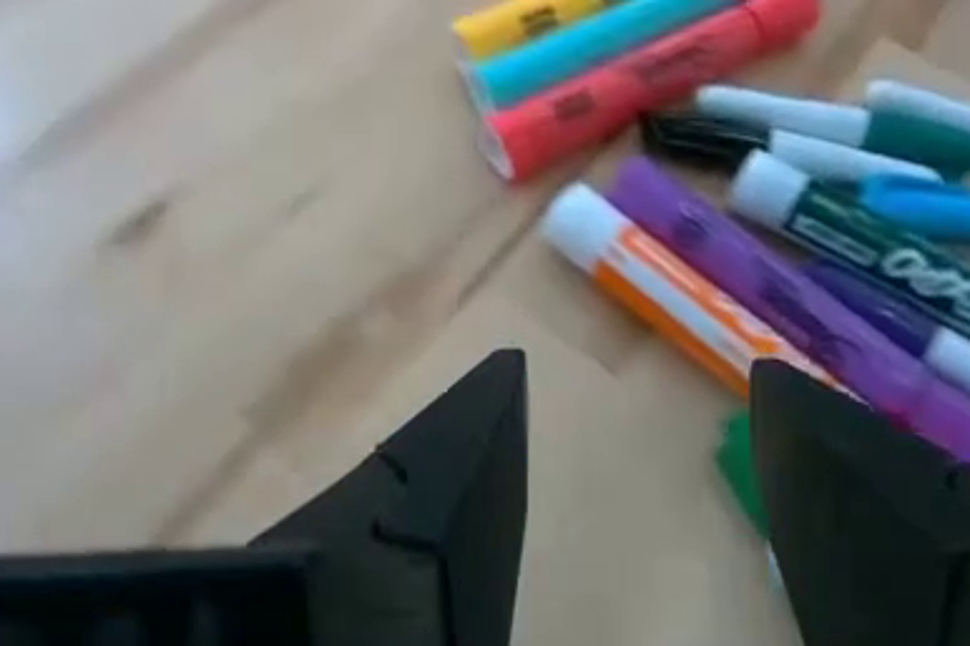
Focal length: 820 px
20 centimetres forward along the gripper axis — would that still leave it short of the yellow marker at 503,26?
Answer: No.
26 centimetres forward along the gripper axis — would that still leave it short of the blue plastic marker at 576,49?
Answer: No.
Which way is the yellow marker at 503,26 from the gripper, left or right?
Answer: left
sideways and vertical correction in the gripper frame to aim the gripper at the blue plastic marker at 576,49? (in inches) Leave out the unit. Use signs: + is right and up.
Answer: [-0.4, 1.1]
